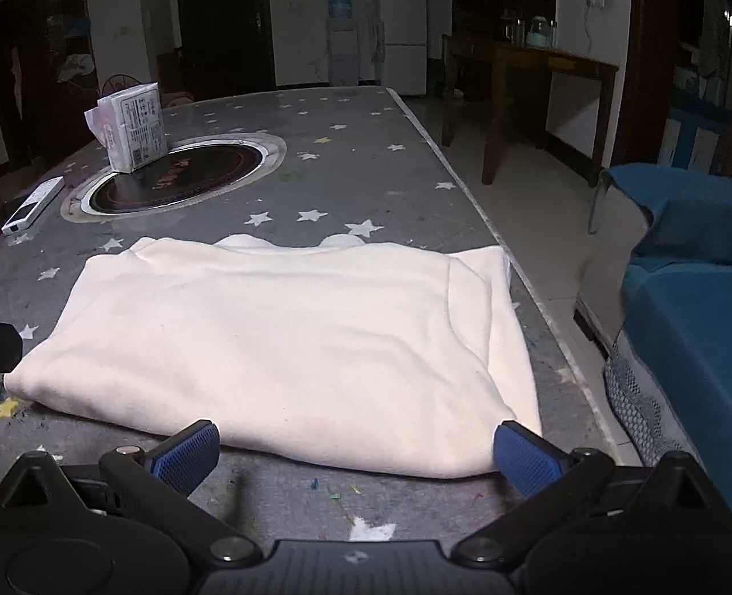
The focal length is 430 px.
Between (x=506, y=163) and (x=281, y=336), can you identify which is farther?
(x=506, y=163)

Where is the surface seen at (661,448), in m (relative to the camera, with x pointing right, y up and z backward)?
(0.677, -0.329, -0.751)

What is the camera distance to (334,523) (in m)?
0.151

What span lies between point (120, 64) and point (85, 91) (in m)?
0.426

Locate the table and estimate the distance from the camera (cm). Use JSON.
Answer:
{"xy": [373, 183], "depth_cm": 42.7}

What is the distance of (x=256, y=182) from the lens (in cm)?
44.1

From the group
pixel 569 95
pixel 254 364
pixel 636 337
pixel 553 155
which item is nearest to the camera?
pixel 254 364

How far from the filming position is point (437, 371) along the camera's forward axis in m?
0.190

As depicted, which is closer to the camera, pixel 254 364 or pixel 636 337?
pixel 254 364

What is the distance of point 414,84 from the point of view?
410.5 cm

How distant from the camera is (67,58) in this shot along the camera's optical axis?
267.9 centimetres

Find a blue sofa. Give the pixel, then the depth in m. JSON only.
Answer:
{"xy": [716, 338], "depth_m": 0.684}

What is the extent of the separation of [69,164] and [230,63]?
426.6cm

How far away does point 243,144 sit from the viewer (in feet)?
1.899

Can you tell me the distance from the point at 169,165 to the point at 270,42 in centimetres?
441.5

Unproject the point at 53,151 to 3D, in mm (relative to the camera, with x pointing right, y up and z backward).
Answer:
(-2762, 1351, -2884)

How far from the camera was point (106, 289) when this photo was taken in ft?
0.756

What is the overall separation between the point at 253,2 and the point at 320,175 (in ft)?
15.259

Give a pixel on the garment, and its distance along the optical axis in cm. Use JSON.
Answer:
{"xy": [287, 342], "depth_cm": 20.1}

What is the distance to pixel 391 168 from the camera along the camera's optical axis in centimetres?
46.2
